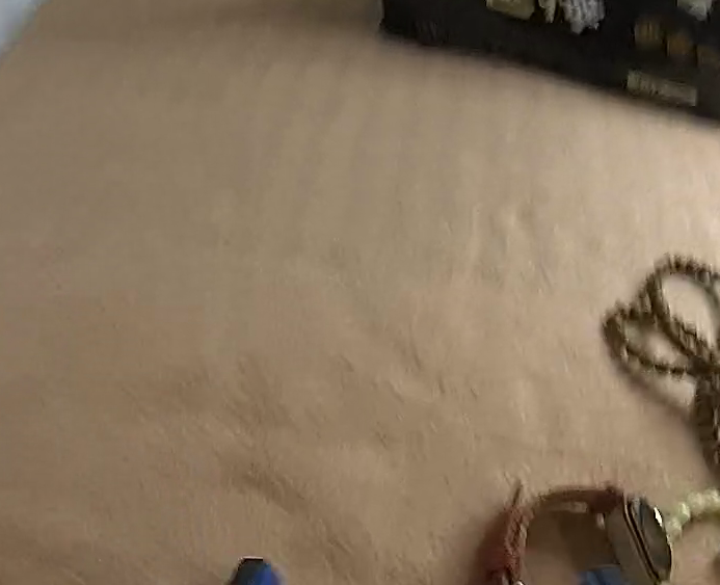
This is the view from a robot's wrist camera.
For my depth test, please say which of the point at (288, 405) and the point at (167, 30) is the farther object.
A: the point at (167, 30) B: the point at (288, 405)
A

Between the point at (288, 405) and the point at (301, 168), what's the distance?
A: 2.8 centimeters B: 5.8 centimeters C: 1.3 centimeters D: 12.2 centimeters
D

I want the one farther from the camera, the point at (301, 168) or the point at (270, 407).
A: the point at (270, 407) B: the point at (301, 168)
B

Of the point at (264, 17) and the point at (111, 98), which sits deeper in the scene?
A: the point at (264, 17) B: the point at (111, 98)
A

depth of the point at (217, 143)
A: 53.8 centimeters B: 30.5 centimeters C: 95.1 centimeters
B

